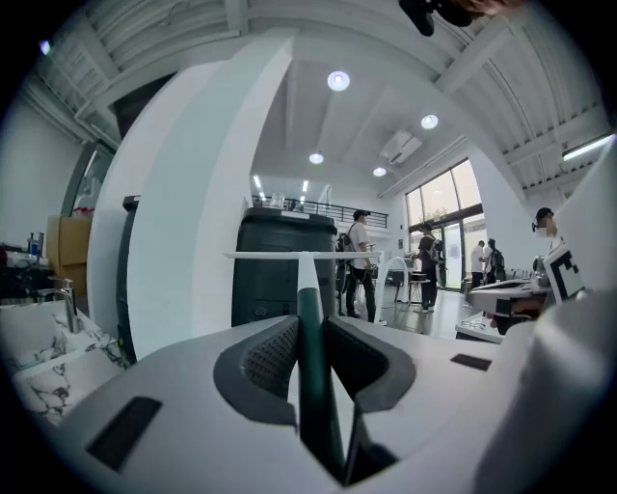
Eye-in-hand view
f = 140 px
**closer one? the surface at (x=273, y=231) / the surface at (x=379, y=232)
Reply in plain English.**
It looks like the surface at (x=273, y=231) is nearer.

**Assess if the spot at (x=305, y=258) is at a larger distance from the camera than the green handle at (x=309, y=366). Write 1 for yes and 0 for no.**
1

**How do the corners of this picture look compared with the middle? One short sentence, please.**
The corners are black, while the middle is bright and clear enough to see the room.

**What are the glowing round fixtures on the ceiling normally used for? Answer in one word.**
Lighting

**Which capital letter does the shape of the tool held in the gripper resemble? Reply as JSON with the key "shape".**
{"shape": "T"}

